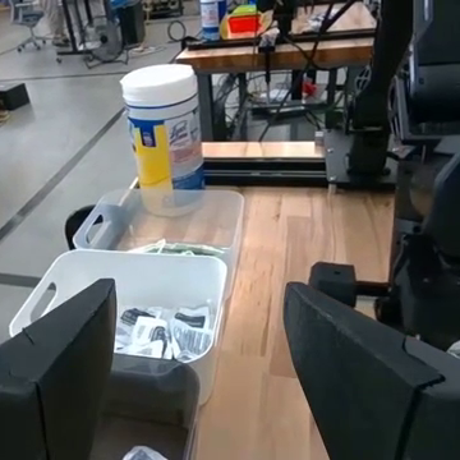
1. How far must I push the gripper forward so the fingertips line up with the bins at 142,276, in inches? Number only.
13.0
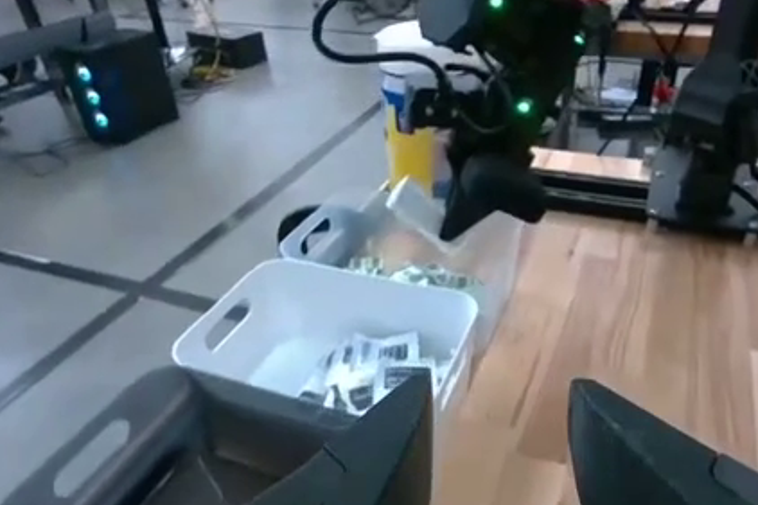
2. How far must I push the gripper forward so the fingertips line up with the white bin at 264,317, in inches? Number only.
14.5
